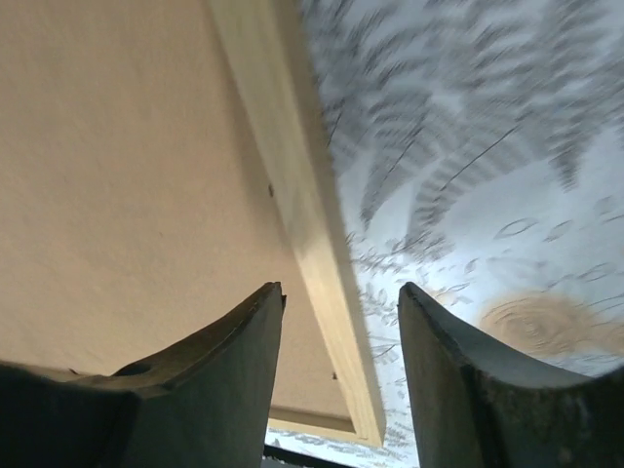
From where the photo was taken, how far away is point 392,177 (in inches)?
5.38

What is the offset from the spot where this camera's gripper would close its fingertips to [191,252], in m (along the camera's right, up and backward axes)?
(-0.061, 0.012, -0.035)

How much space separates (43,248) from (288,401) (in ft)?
0.533

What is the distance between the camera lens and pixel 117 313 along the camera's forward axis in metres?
0.245

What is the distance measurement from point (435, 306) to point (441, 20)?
7.3 centimetres

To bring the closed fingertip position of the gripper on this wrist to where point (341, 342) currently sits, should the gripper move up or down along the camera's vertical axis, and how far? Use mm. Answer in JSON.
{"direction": "down", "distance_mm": 30}

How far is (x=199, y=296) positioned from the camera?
207 mm

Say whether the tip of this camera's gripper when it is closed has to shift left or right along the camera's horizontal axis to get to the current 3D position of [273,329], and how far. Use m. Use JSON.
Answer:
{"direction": "left", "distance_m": 0.021}

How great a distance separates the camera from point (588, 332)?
0.160 metres

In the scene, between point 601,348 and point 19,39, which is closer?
point 19,39

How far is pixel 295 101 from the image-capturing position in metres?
0.118

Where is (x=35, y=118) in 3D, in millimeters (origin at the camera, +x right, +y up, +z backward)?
(-99, 42, -158)

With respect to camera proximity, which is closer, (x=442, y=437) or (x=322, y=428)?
(x=442, y=437)

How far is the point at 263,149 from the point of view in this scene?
13.1 centimetres

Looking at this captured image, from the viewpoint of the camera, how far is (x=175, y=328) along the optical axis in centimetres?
23.6

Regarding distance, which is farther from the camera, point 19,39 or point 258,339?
point 19,39

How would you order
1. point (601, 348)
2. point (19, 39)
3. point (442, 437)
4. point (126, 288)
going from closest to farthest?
1. point (442, 437)
2. point (19, 39)
3. point (601, 348)
4. point (126, 288)

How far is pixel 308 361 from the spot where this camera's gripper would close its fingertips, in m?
0.089

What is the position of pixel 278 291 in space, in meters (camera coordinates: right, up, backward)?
(-0.011, -0.019, -0.141)

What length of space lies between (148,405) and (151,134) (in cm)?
11.4

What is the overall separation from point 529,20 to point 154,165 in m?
0.125

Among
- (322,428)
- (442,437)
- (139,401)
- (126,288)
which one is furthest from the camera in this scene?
(322,428)

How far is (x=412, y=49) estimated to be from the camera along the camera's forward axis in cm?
10.7

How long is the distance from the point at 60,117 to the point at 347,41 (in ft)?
0.350

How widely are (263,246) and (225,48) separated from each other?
0.251ft

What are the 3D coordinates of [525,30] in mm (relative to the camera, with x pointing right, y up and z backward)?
(51, 48, -97)

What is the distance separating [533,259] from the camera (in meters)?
0.143
